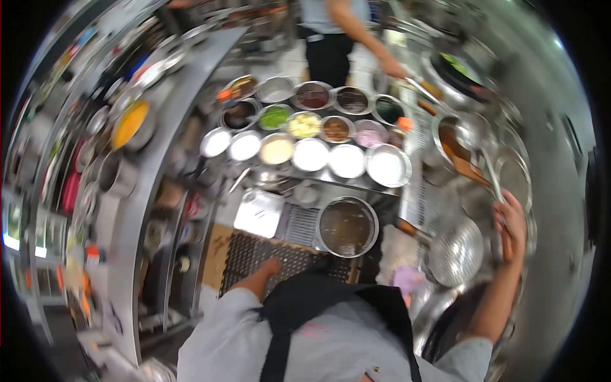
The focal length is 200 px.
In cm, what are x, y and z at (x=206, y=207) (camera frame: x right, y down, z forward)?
(-59.6, 7.8, 112.5)

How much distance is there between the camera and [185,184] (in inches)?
34.97

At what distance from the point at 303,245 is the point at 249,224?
17.06 inches

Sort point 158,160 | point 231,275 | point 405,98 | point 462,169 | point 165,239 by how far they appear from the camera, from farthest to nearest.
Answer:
point 231,275
point 165,239
point 405,98
point 158,160
point 462,169

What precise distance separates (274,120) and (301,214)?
81.4 cm

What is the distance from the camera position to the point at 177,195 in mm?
861

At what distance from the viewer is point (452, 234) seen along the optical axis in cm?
56.1

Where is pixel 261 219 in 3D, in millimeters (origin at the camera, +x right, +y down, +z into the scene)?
(-223, 128, 1051)

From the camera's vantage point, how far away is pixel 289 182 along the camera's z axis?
989mm

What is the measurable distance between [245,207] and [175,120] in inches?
23.67

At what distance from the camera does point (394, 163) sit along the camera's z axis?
1.946 ft

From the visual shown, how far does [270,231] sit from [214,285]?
706 millimetres

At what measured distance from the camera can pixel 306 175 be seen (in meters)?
0.738

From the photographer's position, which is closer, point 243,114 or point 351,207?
point 243,114

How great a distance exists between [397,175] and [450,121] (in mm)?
291

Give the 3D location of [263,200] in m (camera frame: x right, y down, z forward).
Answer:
(-0.214, 0.028, 1.082)

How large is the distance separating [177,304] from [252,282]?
1.154m

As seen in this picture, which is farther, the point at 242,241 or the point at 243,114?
the point at 242,241

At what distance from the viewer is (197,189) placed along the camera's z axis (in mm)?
1019

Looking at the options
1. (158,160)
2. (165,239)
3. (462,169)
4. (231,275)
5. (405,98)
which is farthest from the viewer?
(231,275)

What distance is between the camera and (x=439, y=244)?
55.7cm

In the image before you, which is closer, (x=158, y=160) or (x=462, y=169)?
(x=462, y=169)

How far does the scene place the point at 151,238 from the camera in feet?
2.609
